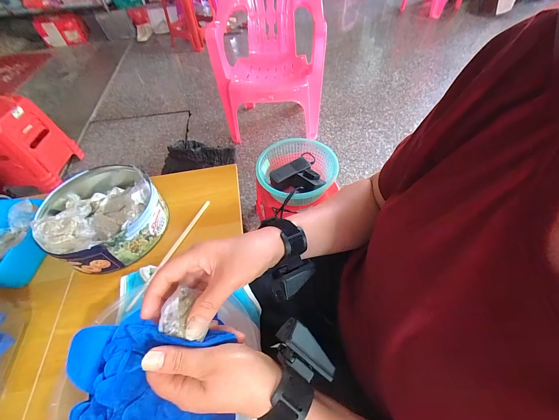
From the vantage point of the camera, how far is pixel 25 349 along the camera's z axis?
14.52 inches

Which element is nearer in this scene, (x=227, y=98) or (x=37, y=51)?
(x=227, y=98)

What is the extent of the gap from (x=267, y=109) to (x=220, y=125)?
0.27 meters

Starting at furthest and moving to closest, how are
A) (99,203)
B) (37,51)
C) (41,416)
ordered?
(37,51) → (99,203) → (41,416)

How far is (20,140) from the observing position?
101.7 centimetres

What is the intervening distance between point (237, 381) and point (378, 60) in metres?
1.98

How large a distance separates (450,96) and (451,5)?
8.340 ft

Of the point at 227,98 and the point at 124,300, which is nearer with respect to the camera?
the point at 124,300

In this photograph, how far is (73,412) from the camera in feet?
0.96

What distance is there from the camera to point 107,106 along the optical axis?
1.48 meters

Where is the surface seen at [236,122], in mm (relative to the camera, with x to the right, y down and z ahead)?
(-213, -427, 1258)

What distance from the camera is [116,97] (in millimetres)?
1507

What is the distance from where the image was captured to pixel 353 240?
15.35 inches

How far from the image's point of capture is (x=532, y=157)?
173 millimetres

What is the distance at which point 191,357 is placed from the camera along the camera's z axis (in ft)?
0.77

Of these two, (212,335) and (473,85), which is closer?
(473,85)

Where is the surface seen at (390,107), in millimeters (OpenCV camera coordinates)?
(609, -565, 1413)

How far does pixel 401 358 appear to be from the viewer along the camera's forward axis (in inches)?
9.01

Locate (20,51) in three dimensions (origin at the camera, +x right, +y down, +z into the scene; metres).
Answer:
(-1.769, -1.080, 1.755)

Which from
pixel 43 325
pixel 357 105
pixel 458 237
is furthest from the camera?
pixel 357 105

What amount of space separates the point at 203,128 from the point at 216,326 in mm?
1301

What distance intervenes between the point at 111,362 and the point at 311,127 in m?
1.21

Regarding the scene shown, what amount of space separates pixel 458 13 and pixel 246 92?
2.06 m
